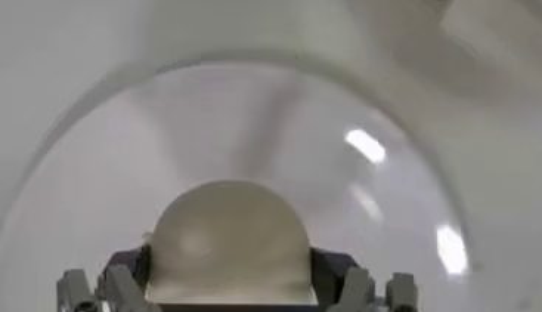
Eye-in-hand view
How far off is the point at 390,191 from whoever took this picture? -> Its depth is about 14.0 inches.
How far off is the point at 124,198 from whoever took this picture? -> Its depth is about 12.5 inches.
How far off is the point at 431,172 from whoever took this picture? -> Its depth is about 15.0 inches.
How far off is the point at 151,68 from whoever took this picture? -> Its depth is about 13.0 inches.
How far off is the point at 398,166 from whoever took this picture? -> Its depth is about 13.9 inches.
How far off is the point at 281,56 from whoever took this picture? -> Its depth is about 13.9 inches.
